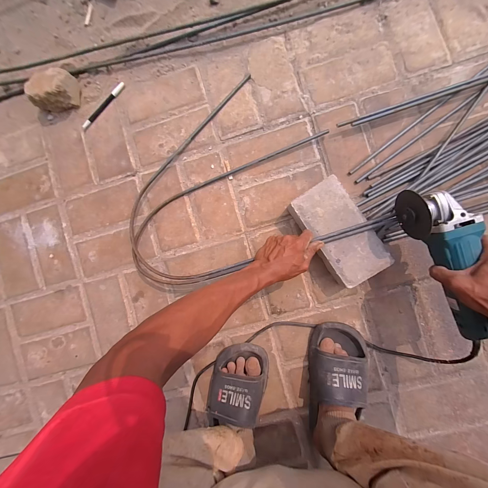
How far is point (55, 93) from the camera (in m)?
0.496
